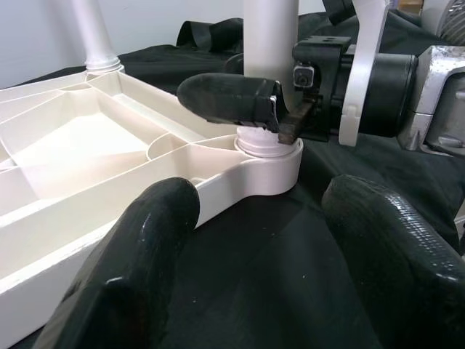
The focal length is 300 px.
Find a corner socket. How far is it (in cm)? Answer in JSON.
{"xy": [269, 149], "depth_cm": 20.0}
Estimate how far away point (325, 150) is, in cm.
27.5
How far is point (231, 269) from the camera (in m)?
0.173
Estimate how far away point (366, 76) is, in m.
0.148
